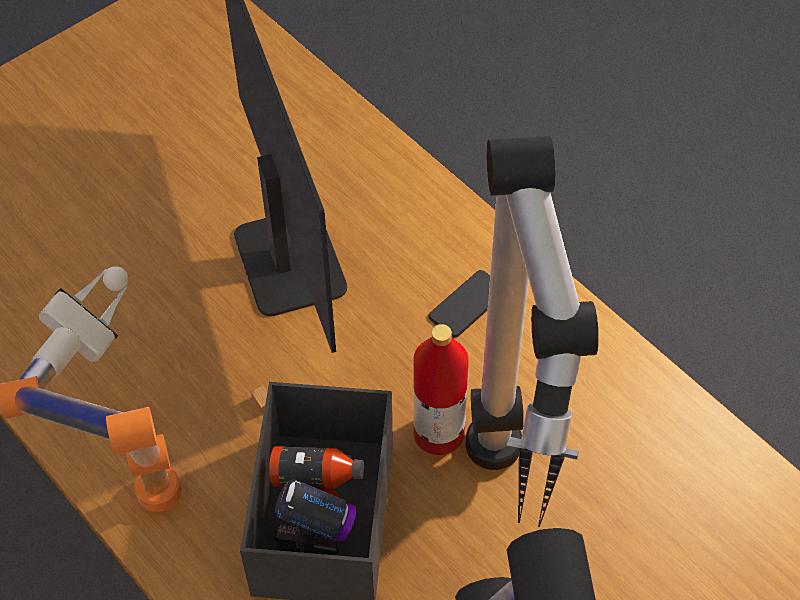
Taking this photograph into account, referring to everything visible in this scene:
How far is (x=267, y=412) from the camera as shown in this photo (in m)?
2.264

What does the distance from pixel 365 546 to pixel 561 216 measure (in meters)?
1.545

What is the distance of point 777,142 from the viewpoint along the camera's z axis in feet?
12.413

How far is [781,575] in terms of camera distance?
2278 mm

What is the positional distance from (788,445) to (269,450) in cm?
145.5

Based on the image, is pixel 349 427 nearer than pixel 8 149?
Yes

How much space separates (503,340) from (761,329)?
1.529 metres

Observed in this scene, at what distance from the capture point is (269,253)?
8.683 feet

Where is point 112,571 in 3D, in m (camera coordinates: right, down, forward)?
(-0.628, 0.593, 3.090)

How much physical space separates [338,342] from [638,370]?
536 mm

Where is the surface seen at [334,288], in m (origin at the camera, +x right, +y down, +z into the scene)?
(-0.120, -0.021, 2.599)

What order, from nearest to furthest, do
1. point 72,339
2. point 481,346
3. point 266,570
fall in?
point 266,570, point 72,339, point 481,346

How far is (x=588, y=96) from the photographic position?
3885 mm

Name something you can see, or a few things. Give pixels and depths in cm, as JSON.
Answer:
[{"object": "ball", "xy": [115, 278], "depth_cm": 243.7}]

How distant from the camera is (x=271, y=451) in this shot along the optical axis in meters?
2.339

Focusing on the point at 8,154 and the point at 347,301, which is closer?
the point at 347,301

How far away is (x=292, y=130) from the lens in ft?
7.030

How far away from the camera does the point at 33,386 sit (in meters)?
2.225
